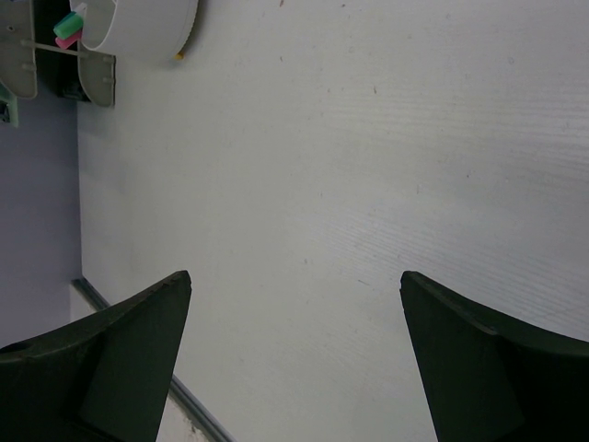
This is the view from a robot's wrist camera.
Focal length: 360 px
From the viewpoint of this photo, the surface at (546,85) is 195 millimeters away.
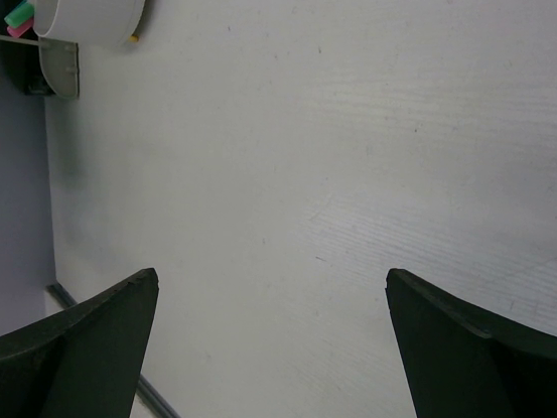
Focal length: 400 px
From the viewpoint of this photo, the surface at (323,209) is 285 millimeters away.
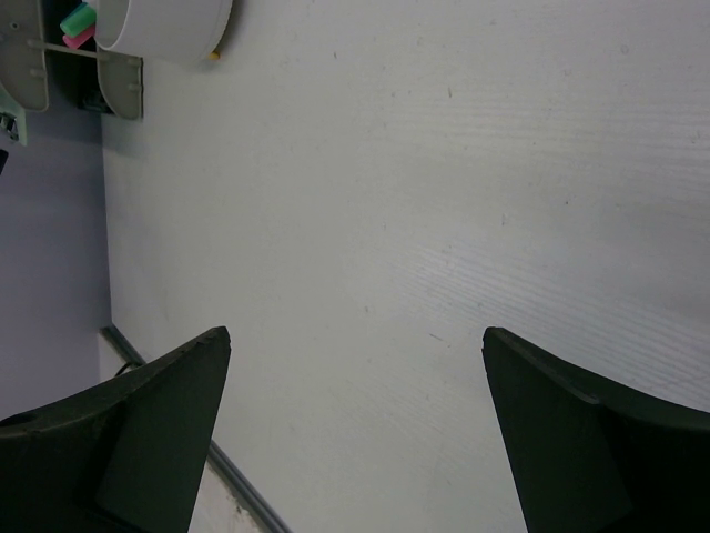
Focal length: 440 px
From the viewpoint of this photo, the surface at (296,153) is 357 millimeters away.
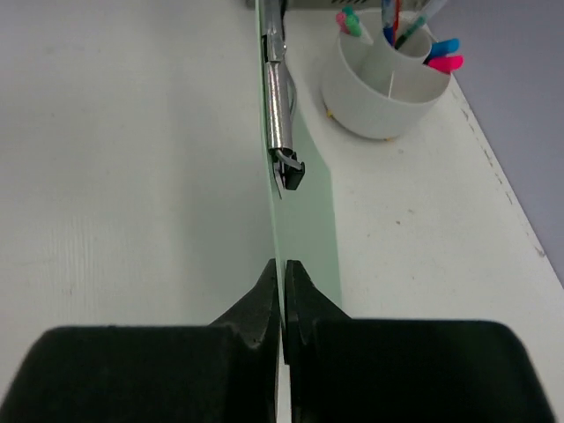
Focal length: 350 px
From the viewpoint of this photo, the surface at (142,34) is 458 millimeters away.
